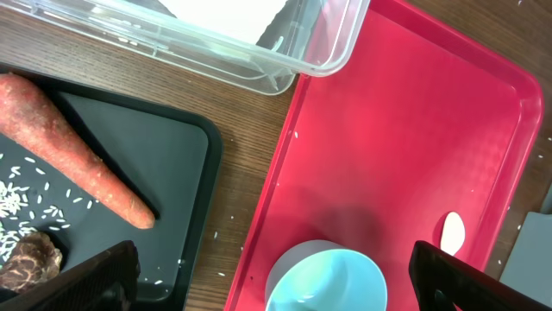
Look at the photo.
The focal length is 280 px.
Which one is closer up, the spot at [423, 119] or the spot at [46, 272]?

spot at [46, 272]

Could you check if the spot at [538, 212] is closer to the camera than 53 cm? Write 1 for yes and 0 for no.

1

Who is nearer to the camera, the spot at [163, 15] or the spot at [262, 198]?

spot at [163, 15]

